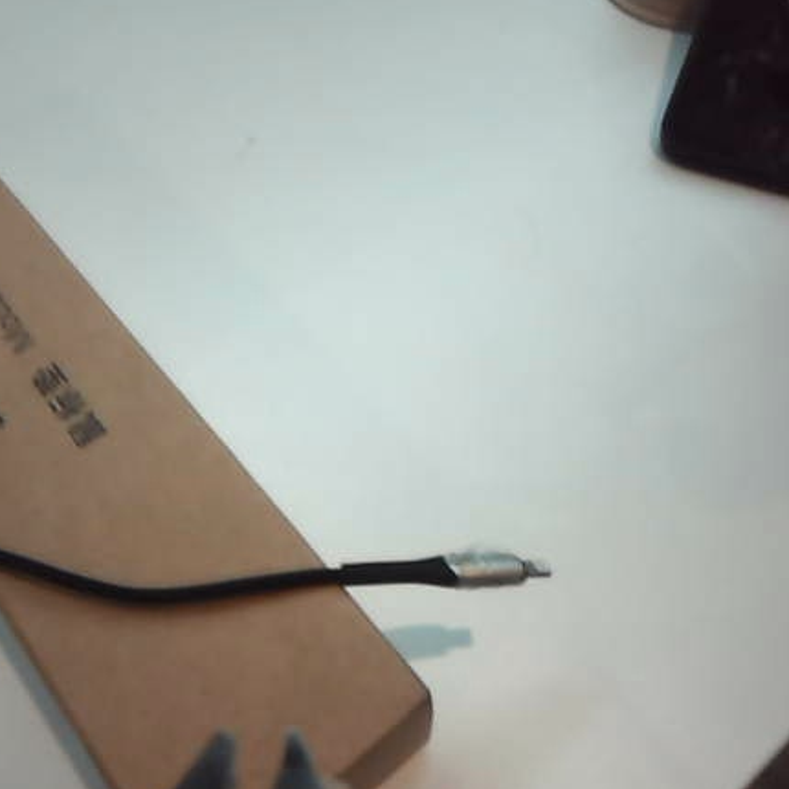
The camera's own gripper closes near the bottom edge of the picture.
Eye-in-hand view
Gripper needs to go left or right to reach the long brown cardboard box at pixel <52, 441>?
Left
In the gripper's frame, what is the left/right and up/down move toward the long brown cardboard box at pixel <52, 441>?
66 mm left, then 27 mm down
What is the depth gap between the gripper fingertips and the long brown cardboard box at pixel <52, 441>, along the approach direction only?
Around 122 mm
